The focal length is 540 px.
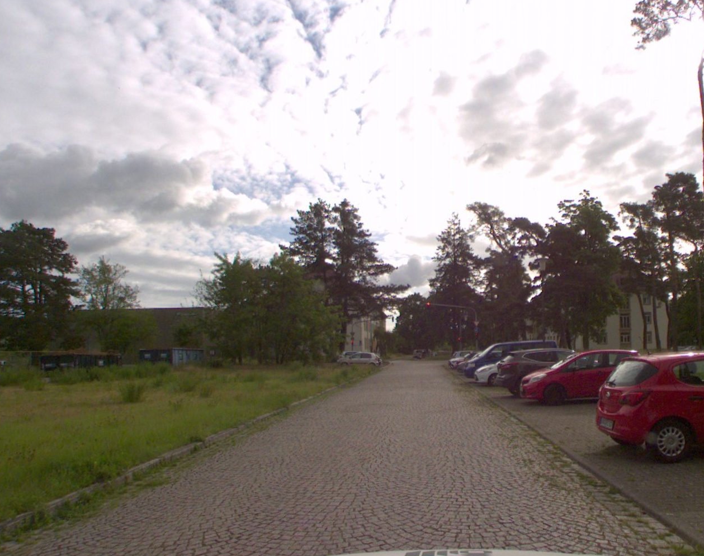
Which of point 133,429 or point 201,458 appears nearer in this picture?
point 201,458

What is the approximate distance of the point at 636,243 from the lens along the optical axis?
238ft

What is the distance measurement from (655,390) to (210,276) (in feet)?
155

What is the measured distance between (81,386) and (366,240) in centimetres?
4731

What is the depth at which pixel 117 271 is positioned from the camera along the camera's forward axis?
79303mm

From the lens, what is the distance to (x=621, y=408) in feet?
22.8

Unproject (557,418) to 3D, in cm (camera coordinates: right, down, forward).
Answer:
(461, 307, 1130)

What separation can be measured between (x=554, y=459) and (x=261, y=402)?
9861 mm

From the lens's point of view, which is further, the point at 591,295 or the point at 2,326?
the point at 2,326

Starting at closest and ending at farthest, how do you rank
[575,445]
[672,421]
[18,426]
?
[672,421], [575,445], [18,426]

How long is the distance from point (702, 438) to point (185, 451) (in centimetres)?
789

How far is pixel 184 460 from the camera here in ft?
29.2

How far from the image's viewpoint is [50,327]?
73374 mm

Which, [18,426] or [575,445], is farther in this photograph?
[18,426]

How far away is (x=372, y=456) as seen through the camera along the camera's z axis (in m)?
7.57

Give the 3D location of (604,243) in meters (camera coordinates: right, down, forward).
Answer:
(30.33, -4.23, 61.62)

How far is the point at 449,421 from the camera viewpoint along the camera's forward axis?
11.1 meters

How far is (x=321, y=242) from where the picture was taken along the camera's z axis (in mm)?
68612

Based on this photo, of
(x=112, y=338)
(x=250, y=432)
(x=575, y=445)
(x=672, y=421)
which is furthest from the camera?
(x=112, y=338)

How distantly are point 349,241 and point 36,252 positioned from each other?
41.3 meters

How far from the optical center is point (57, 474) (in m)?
7.06

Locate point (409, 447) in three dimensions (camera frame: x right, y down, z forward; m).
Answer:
(0.91, 2.58, 8.12)

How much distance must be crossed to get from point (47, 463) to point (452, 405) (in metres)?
9.77
